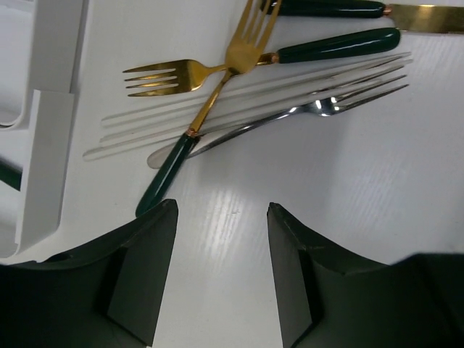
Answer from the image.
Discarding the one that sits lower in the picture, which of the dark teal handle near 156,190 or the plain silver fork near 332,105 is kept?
the plain silver fork

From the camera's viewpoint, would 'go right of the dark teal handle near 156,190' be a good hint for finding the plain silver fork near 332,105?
yes

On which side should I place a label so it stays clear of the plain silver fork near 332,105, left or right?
left

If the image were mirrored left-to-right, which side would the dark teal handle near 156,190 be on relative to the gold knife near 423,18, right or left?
right

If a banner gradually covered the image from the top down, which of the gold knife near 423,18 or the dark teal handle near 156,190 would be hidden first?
the gold knife

